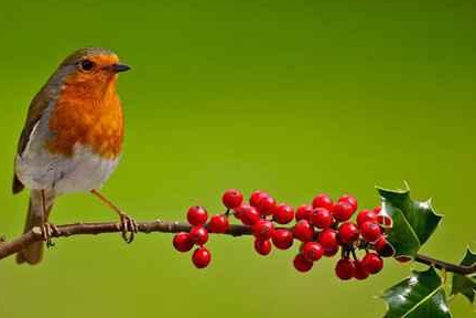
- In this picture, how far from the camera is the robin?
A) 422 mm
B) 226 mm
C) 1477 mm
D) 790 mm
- D) 790 mm
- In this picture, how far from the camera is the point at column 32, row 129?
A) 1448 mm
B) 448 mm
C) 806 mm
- C) 806 mm
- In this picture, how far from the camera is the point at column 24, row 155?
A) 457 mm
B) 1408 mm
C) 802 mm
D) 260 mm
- C) 802 mm
